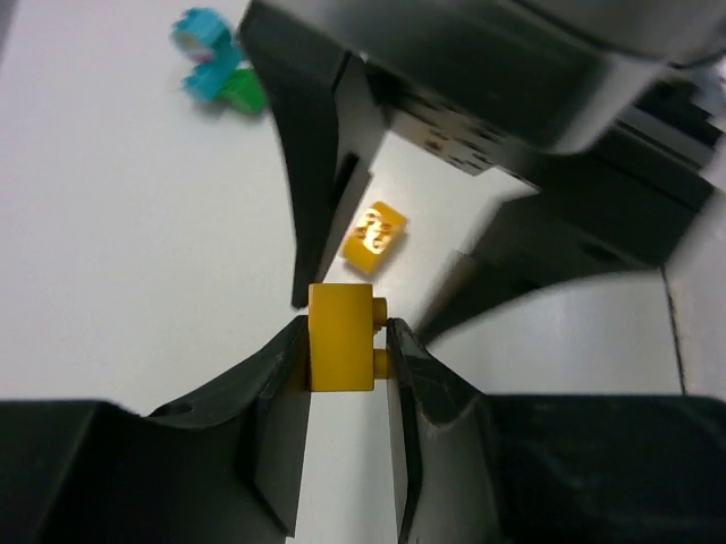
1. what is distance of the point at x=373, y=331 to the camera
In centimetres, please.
14 centimetres, roughly.
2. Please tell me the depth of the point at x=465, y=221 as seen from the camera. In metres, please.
Estimated at 0.42 metres.
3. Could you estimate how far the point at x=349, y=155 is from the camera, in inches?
About 5 inches from the camera.
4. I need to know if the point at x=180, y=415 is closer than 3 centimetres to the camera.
no
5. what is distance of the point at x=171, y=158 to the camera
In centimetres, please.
About 45 centimetres.
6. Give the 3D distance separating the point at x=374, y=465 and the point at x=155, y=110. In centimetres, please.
Approximately 42 centimetres.
